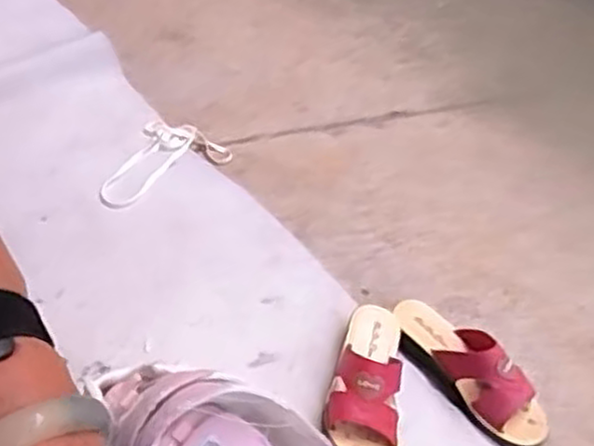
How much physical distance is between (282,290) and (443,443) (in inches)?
10.99

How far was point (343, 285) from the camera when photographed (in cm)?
107.9

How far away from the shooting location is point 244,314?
3.276 feet

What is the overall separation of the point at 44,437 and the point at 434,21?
1.616 m

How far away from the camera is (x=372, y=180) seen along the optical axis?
126.0 centimetres

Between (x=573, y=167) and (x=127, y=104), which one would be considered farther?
(x=573, y=167)

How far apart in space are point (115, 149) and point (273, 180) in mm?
265

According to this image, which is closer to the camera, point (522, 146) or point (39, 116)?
point (39, 116)

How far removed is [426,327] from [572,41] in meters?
1.143

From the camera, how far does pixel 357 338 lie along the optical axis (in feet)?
3.199

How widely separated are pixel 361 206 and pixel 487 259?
0.201 metres

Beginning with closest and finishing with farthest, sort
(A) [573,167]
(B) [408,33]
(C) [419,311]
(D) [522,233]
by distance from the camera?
1. (C) [419,311]
2. (D) [522,233]
3. (A) [573,167]
4. (B) [408,33]

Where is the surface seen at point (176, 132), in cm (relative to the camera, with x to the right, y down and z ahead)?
(-20.2, -15.2, 123.5)

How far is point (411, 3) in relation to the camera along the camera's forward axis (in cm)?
173.8

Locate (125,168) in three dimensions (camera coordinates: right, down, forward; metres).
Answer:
(-0.274, -0.088, 1.164)

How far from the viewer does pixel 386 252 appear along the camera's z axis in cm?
114.1

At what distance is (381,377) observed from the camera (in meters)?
0.871

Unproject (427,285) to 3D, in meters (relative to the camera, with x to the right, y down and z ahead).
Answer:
(0.183, 0.092, 1.121)

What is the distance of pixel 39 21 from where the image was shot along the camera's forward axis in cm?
145.9

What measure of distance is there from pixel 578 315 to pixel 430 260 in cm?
21.3

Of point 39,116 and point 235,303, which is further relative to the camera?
point 39,116

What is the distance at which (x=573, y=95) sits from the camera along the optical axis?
167.5cm

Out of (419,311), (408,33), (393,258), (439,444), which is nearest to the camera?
(439,444)
